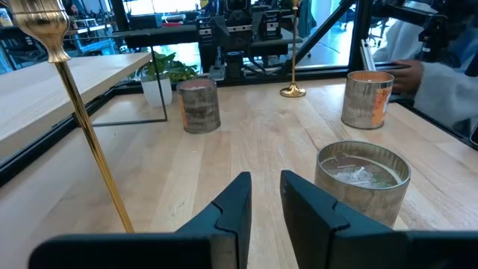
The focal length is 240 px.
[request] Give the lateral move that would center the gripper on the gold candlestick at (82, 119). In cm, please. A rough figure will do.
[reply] 11 cm left.
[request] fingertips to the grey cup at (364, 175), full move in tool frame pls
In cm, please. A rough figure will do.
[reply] 10 cm right, 5 cm down, 10 cm forward.
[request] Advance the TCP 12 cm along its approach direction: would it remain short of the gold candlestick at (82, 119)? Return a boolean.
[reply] False
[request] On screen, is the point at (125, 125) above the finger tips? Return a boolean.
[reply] True.
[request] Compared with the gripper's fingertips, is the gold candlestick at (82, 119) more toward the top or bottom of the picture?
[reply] Top.
